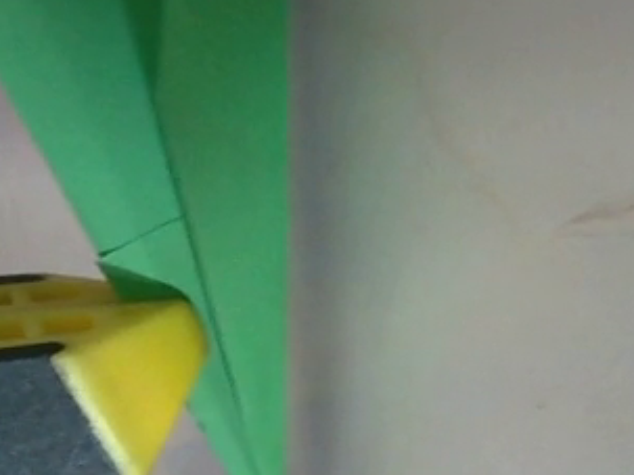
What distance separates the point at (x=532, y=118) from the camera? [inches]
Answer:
~5.3 inches
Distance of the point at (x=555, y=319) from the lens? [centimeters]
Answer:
~13.9 centimeters
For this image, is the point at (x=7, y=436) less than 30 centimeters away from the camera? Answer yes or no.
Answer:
yes
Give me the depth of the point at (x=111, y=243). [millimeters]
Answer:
~180 millimeters
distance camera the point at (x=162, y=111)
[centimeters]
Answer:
~16.5 centimeters
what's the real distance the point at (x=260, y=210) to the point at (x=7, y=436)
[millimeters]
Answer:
~67 millimeters
